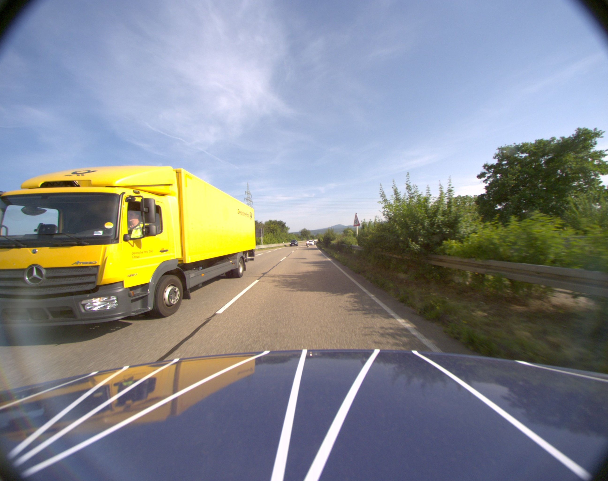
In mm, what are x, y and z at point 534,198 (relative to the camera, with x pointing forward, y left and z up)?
(27334, -29392, 5648)

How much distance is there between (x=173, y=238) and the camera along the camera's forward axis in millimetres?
4829

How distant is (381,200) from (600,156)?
128 feet

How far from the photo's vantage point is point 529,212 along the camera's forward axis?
26172 millimetres

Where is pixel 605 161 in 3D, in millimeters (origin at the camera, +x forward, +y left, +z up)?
(25829, -36299, 9784)

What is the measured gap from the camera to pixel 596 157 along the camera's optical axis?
2581 centimetres

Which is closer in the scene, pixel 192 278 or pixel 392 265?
pixel 192 278

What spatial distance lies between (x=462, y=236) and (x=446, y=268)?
0.85 meters

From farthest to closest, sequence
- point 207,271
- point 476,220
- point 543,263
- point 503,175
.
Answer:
point 503,175 → point 207,271 → point 476,220 → point 543,263

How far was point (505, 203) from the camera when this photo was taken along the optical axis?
3407 cm

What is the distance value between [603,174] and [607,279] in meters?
38.5

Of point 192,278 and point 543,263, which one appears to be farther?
point 192,278

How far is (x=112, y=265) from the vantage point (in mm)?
3432

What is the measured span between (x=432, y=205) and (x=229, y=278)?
797cm

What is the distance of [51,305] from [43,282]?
1.73 feet

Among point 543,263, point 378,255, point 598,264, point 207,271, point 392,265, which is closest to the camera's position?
point 598,264

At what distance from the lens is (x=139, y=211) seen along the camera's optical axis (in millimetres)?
3970

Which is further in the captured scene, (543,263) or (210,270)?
(210,270)

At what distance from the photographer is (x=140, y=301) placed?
154 inches

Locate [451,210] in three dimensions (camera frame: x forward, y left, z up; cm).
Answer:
(552, -378, 83)

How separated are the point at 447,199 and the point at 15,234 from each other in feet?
29.3

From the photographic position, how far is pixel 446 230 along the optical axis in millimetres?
5466

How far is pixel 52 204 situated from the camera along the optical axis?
364 cm
